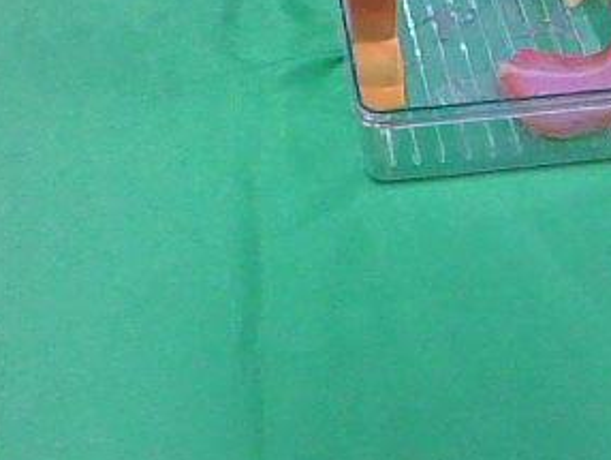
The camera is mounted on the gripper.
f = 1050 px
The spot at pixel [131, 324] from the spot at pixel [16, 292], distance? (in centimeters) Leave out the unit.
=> 4.9
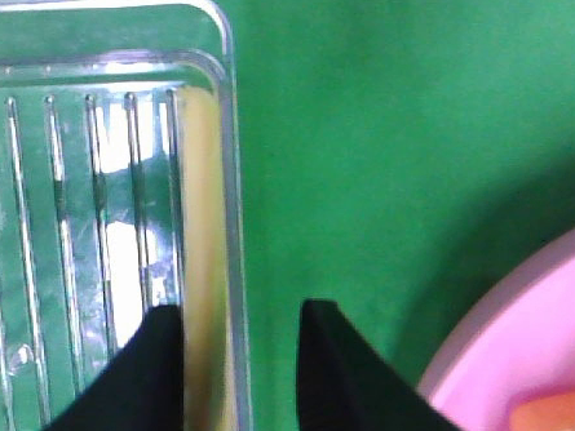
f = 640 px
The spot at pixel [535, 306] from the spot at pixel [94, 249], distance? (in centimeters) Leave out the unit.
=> 12.4
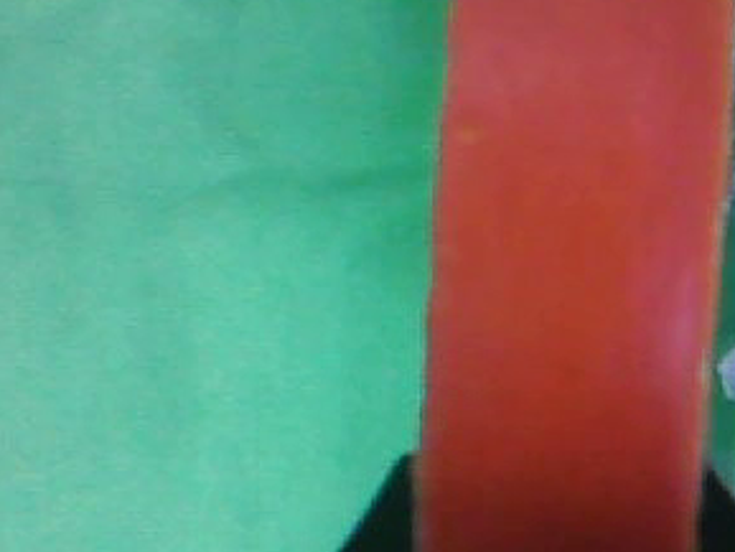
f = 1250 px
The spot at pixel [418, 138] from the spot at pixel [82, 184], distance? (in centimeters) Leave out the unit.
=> 5.9
